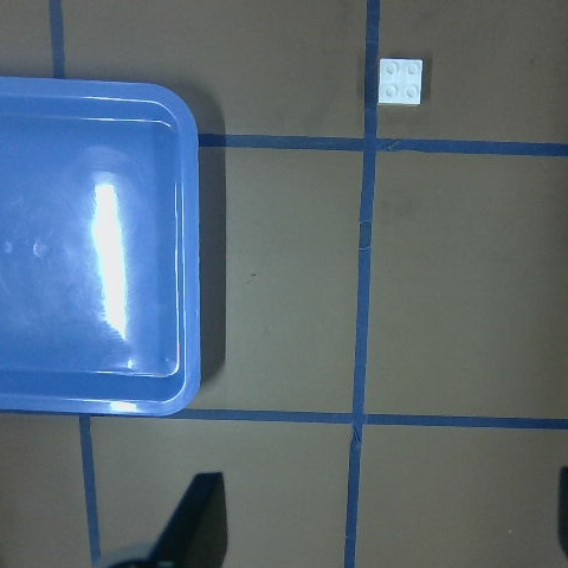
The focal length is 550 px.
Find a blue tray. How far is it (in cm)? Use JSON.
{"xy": [83, 166], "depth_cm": 44.3}
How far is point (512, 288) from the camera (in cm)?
46.7
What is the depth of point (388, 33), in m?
0.421
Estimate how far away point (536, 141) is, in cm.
44.0
